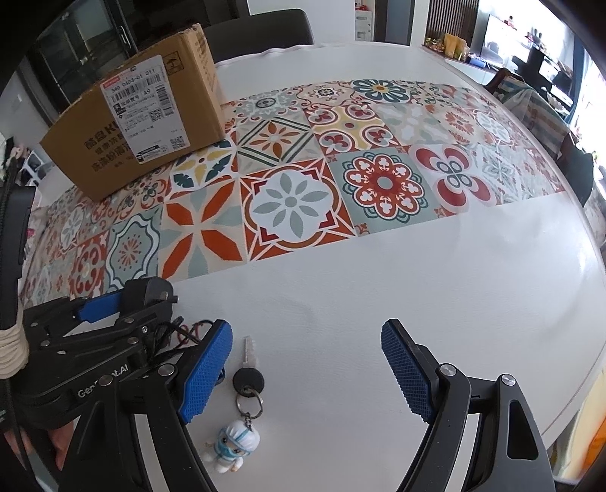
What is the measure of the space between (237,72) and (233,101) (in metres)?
0.164

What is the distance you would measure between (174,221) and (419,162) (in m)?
0.265

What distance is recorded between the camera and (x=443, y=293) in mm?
162

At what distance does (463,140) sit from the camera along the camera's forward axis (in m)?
0.231

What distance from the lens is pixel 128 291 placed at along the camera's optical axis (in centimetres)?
14.8

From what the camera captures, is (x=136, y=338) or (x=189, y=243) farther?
(x=189, y=243)

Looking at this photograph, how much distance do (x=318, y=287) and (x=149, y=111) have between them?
9.95 inches

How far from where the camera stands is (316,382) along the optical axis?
0.479ft

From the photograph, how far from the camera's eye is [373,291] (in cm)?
16.7

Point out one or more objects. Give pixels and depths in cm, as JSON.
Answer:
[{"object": "brown cardboard box", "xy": [144, 125], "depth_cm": 18.0}, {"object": "adapter", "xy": [147, 291], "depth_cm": 14.4}, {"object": "white tabletop", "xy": [416, 272], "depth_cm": 17.0}, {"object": "key", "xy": [248, 372], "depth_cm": 14.6}]

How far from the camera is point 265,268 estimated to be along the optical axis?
0.181 meters

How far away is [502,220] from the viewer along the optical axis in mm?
181

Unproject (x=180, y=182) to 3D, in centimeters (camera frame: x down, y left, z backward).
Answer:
(-9.0, 14.4, -23.1)

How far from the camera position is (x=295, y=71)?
330 mm

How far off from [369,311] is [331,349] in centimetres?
3.9

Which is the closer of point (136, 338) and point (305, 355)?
point (136, 338)

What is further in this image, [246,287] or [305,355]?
[246,287]

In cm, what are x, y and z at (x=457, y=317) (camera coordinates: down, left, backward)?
(4.5, -12.0, -15.3)
